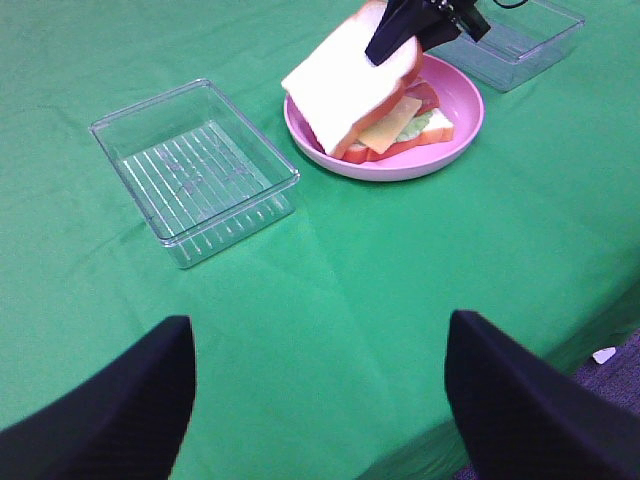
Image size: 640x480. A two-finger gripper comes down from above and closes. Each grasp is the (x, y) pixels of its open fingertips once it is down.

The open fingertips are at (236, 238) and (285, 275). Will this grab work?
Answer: No

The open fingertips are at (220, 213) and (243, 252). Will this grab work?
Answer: Yes

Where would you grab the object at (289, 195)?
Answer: [[224, 146], [264, 131]]

